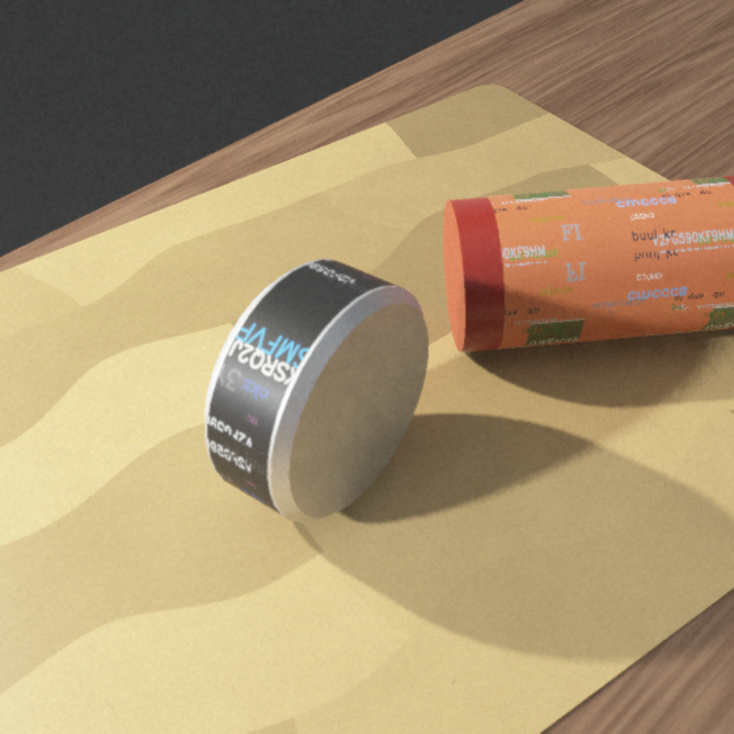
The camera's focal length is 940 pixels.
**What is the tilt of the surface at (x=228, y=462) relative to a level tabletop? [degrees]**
88

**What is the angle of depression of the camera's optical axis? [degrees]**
44

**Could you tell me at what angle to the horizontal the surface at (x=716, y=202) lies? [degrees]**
12

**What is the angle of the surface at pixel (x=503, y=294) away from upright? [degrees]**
23

